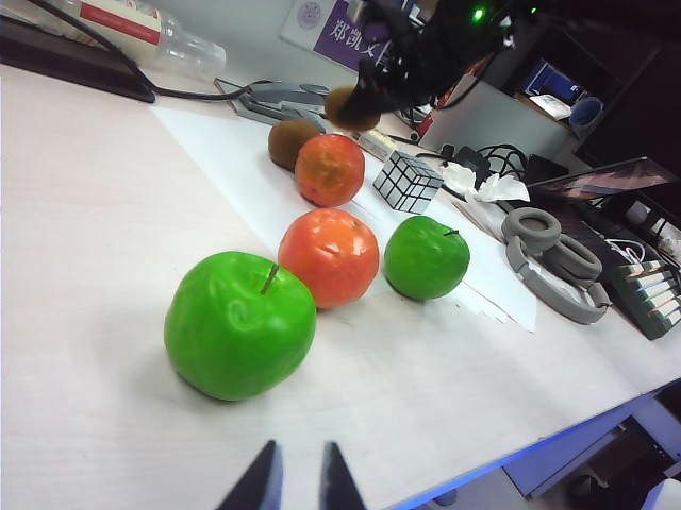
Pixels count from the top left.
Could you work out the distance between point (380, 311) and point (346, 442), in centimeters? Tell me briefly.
As the crow flies, point (380, 311) to point (346, 442) is 15.0 centimetres.
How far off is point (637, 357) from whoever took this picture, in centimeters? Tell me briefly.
The range from the camera to point (637, 357) is 68.3 centimetres.
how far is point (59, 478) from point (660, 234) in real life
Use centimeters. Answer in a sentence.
The actual distance between point (660, 234) and point (59, 478) is close to 166.5 centimetres.
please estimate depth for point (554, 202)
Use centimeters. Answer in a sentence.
The distance from the camera to point (554, 202) comes out to 106.5 centimetres.
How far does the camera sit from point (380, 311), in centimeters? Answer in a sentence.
Relative to the camera, point (380, 311) sits at a depth of 42.7 centimetres.
